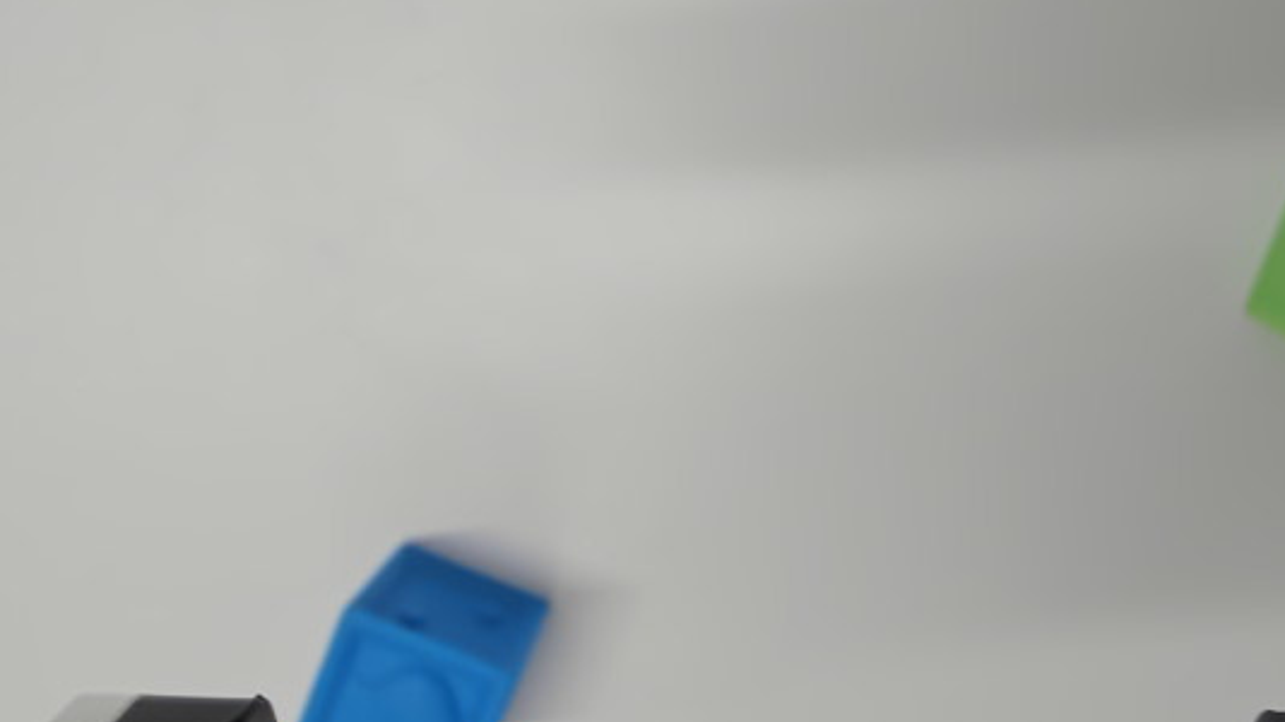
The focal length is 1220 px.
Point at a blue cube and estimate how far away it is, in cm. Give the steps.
Pixel: (429, 651)
Opposite edges: (332, 640), (504, 711)
Size in pixels = √((504 − 332)² + (711 − 640)²) = 186 px
True size ≈ 5.5 cm
Distance = focal length × true size / size in pixels = 1220 × 5.5 / 186 = 36.1 cm
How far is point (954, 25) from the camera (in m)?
0.360
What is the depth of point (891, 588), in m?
0.410
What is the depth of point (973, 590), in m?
0.409
